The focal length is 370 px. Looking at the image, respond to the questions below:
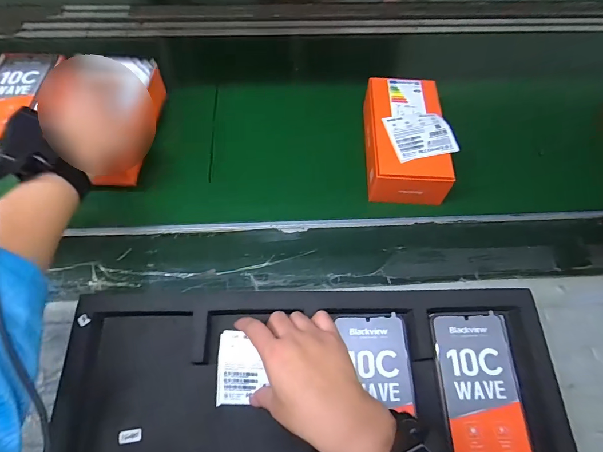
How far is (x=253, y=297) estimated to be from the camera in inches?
16.54

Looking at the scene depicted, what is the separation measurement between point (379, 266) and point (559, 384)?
0.216 metres

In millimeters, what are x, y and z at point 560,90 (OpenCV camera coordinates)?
(556, -290, 789)

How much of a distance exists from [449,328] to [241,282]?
23.9cm

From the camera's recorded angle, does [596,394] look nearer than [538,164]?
Yes

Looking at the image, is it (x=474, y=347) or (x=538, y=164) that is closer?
(x=474, y=347)

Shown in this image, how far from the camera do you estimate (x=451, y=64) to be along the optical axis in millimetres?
1137

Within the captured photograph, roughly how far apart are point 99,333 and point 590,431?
49.9 cm

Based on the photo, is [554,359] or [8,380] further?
[554,359]

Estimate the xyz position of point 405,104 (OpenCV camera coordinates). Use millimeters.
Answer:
(151, -176, 532)

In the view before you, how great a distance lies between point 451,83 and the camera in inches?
44.92

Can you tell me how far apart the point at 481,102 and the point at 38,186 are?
1093mm

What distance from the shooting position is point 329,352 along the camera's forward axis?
0.323 metres

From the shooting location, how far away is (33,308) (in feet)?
0.949

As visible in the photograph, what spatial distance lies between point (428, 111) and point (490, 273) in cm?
23.6

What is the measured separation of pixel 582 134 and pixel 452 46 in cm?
56.8

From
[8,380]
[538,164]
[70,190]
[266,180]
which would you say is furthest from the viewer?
[538,164]

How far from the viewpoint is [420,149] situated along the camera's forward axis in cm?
48.3

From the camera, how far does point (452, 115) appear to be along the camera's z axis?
115.4 centimetres

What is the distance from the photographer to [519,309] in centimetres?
39.8

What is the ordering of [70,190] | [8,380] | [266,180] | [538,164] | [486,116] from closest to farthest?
1. [8,380]
2. [70,190]
3. [266,180]
4. [538,164]
5. [486,116]

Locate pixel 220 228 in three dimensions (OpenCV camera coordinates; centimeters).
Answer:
(-10.8, 0.3, 49.0)

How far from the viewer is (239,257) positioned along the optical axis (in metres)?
0.452
